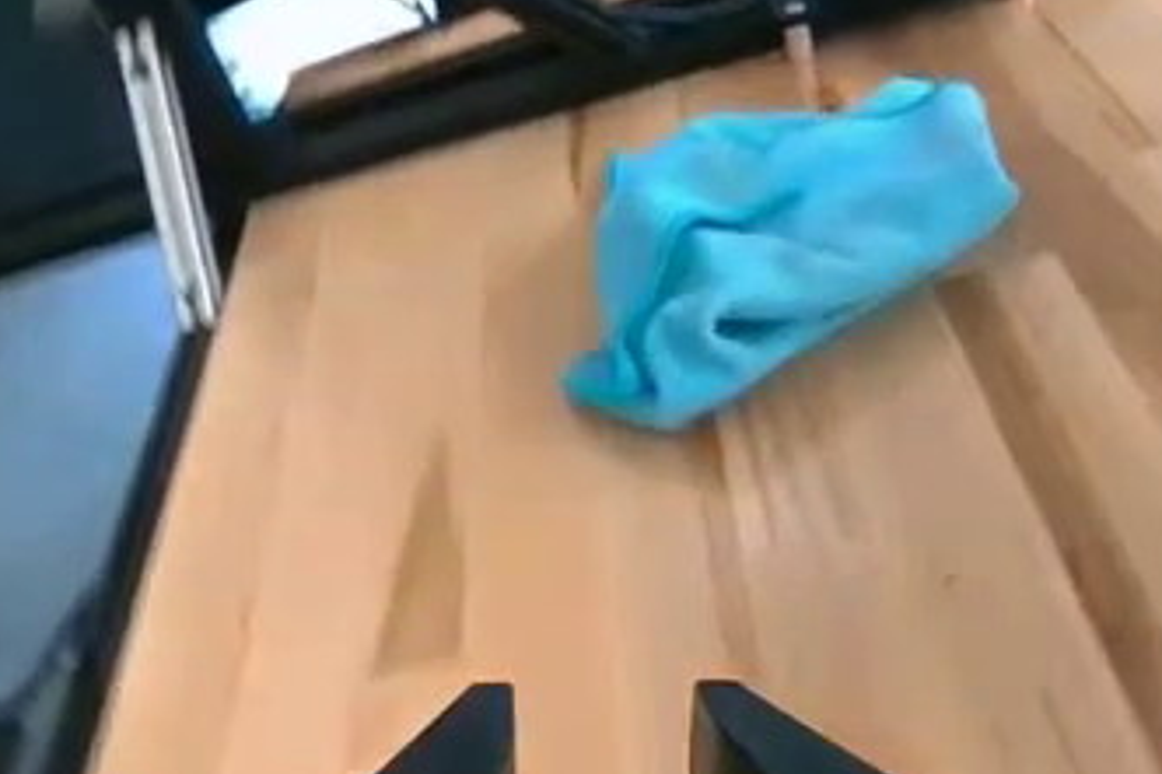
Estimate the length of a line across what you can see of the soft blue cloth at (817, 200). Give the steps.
Real size ≈ 16.6 cm
Endpoints: (606, 316), (980, 111)
Apparent size = √((980 - 606)² + (316 - 111)²) = 426 px
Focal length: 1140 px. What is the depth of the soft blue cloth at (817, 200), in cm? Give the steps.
Depth = focal length × real size / apparent size = 1140 × 16.6 / 426 = 44.4 cm
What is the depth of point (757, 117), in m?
0.502
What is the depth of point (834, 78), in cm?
54.8
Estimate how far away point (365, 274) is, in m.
0.558
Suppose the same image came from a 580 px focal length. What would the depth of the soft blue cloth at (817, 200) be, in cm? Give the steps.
Depth = focal length × real size / apparent size = 580 × 16.6 / 426 = 22.6 cm
